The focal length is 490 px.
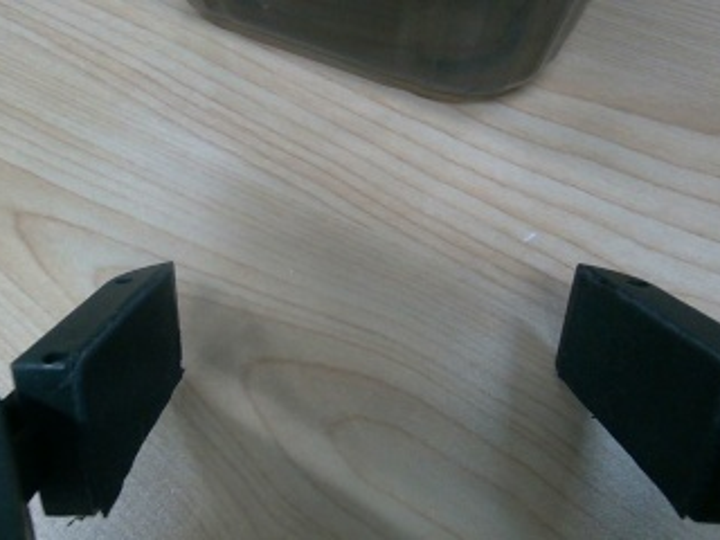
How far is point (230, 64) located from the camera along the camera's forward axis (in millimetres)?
148

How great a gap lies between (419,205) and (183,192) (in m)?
0.061

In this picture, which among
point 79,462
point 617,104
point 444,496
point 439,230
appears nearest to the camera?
point 79,462

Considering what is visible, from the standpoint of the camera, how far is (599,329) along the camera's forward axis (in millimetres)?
82

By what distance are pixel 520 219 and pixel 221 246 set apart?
0.073 meters

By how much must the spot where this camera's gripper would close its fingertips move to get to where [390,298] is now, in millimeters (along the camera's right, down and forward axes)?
(7, 0, -2)

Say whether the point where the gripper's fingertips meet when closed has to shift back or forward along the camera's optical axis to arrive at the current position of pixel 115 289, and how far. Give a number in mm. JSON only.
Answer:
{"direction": "back", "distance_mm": 36}

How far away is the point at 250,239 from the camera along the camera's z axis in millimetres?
118

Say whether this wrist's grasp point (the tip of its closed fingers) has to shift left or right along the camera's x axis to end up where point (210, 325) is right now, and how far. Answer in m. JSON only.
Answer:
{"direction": "left", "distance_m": 0.033}

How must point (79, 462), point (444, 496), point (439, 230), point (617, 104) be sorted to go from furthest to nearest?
point (617, 104)
point (439, 230)
point (444, 496)
point (79, 462)

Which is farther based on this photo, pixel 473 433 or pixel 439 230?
pixel 439 230

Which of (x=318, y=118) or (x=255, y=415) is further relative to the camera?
(x=318, y=118)

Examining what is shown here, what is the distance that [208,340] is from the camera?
0.344 feet

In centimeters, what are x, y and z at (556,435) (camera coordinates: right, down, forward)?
(3.8, 3.2, 9.8)

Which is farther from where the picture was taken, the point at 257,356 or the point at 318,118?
the point at 318,118

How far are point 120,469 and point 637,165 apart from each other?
13.5 centimetres

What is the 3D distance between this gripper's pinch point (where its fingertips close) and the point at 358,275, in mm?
5

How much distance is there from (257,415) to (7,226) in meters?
0.083

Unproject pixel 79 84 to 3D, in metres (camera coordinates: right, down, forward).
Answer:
(-0.086, -0.057, 0.143)

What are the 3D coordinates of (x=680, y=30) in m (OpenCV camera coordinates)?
(0.098, -0.073, 0.157)

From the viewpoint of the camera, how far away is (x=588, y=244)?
0.390 ft

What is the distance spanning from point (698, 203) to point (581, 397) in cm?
6.5

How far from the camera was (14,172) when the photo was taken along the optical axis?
0.415 ft

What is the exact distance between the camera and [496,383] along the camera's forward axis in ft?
0.336

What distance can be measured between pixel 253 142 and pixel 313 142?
0.017 metres

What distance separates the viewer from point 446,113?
0.139m

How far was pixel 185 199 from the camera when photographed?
0.123 metres
